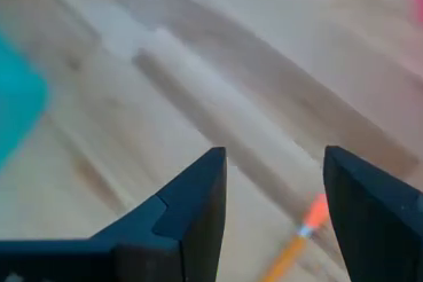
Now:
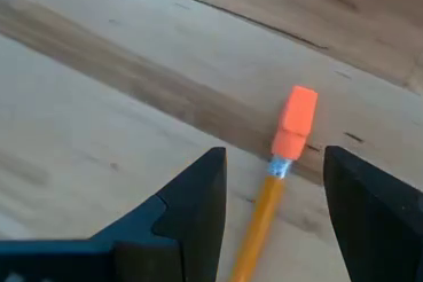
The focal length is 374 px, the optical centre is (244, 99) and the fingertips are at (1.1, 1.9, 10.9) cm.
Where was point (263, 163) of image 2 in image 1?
[296, 228]
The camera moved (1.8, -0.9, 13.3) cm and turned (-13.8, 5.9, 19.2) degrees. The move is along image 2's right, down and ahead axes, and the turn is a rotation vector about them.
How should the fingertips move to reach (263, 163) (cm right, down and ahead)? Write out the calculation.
In image 1: (296, 228)
Lens distortion: small
Corrected for the turn = (296, 228) rotated by (13.8, -5.9, -19.2) degrees = (279, 117)
Disparity in y = 117 - 163 = -46 px
Pixels from centre = 117 - 99 = 18 px
Depth = (focal length * move down - pixels from centre * move ahead) / disparity = (374 * (-0.9) - 18 * 13.3) / (-46) = (-336.6 - 239.4) / (-46) = -576 / (-46) = 12.5 cm
Right of the camera = (x - centre x) * depth / focal length = (263 - 244) * 12.5 / 374 = 0.6 cm
Down from the camera = (y - centre y) * depth / focal length = (163 - 99) * 12.5 / 374 = 2.1 cm
From the fingertips = (right, down, depth) - fingertips = (0.6, 2.1, 12.5) - (1.1, 1.9, 10.9) = (-0.5, 0.2, 1.6) cm
Between the fingers? maybe
